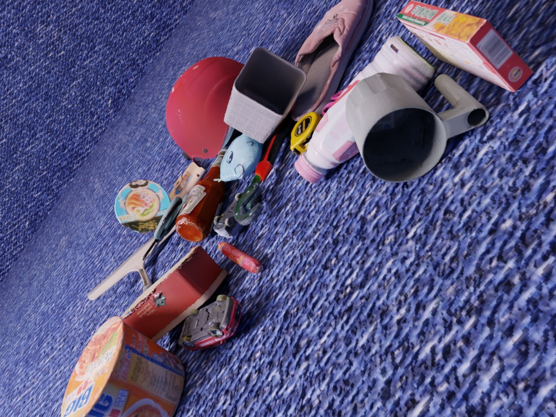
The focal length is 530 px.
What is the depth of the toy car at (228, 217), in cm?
82.3
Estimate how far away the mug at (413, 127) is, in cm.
56.0
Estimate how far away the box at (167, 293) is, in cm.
78.6
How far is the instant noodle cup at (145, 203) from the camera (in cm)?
111.8
